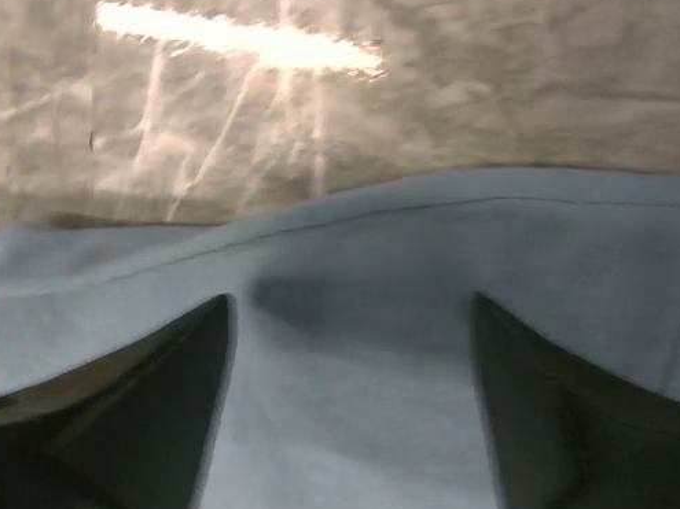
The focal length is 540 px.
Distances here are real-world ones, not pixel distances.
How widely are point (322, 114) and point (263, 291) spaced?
55mm

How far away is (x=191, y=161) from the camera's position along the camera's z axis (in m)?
0.152

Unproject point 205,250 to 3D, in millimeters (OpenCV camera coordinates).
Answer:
(-39, -1, 161)

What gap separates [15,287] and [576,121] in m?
0.176

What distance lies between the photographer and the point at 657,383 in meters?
0.146

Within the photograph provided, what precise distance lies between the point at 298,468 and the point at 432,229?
94 mm

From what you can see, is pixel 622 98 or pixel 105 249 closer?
pixel 622 98

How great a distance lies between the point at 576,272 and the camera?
14.0 cm

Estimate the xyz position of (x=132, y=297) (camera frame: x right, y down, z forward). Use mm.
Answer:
(-64, 13, 172)

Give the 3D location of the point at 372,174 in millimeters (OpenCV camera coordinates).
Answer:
(9, -21, 143)

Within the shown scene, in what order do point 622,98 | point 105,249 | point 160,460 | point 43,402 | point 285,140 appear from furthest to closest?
1. point 105,249
2. point 285,140
3. point 622,98
4. point 160,460
5. point 43,402

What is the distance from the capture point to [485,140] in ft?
0.439

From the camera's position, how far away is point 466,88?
131mm

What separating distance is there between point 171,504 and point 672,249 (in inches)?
5.10

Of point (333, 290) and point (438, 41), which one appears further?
point (333, 290)

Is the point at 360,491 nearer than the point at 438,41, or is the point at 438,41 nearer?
the point at 438,41

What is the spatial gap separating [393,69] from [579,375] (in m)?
0.084

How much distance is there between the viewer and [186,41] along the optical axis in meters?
0.141

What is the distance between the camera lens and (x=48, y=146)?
0.526 feet

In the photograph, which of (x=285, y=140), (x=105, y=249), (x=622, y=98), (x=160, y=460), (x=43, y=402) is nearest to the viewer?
(x=43, y=402)

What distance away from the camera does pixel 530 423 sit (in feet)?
0.289

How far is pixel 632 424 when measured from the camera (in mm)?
60
